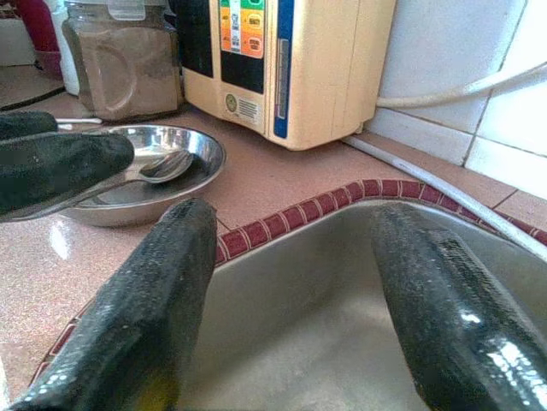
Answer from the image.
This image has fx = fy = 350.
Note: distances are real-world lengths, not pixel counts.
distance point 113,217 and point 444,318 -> approximately 231 mm
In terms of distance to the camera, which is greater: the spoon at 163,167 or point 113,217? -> the spoon at 163,167
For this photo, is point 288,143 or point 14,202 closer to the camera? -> point 14,202
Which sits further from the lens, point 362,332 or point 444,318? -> point 362,332
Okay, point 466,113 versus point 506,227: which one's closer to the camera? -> point 506,227
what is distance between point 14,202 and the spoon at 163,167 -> approximately 200 mm
